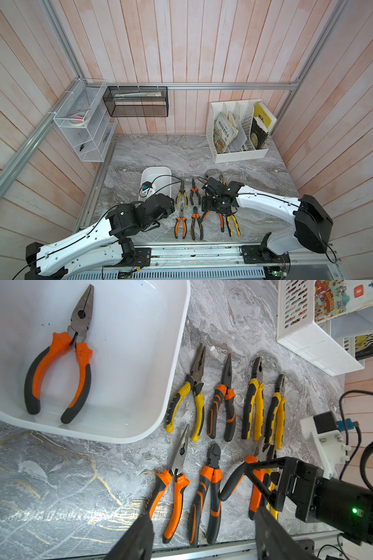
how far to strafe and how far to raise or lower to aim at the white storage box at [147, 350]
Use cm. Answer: Left by 8.6 cm, up by 5.8 cm.
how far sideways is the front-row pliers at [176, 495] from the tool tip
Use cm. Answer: Left by 4.3 cm.
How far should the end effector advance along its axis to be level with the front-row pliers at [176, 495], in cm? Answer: Around 12.1 cm.
